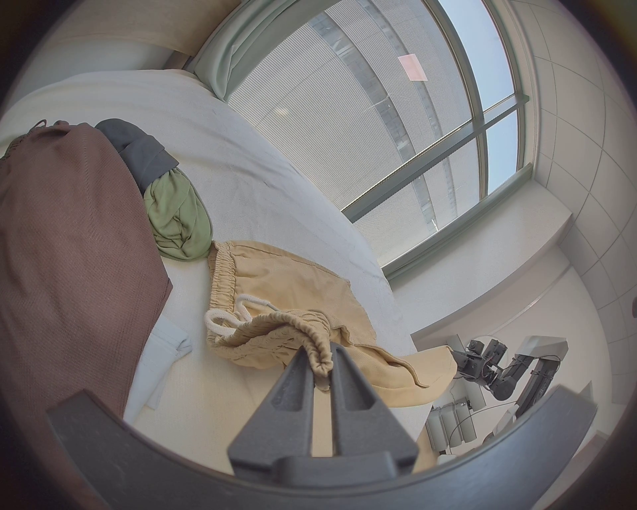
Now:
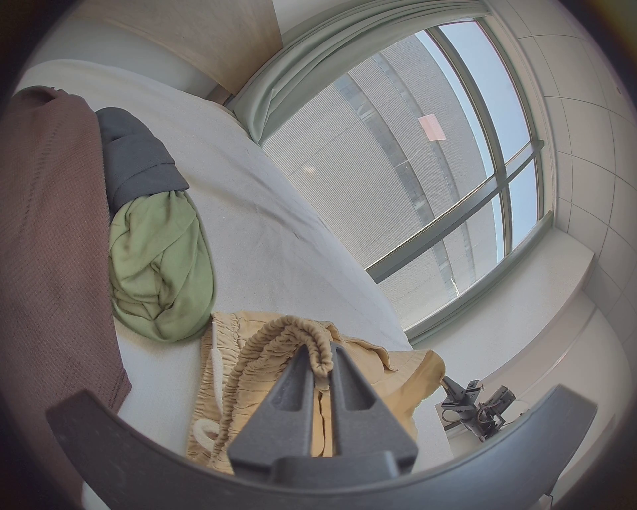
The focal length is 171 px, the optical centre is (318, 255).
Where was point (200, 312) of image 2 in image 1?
[206, 239]
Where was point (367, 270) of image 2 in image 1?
[345, 209]
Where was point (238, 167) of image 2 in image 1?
[208, 133]
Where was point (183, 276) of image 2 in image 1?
[193, 220]
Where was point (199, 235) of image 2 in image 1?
[195, 195]
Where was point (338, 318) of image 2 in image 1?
[307, 248]
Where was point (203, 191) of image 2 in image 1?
[186, 163]
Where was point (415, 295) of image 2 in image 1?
[390, 233]
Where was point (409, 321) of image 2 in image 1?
[388, 257]
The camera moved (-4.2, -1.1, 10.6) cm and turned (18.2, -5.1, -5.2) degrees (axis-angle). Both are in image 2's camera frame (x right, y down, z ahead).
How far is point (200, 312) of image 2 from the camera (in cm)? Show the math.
In image 1: (206, 239)
Lens distortion: too large to triangulate
Estimated depth ≈ 11.9 cm
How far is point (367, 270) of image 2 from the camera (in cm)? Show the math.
In image 1: (345, 209)
Lens distortion: small
Without the rotation = (345, 209) rotated by (-18.2, 5.1, 5.2) degrees = (361, 267)
Disparity in x = 361 - 367 = -6 px, too small to triangulate
Estimated depth ≈ 144.2 cm
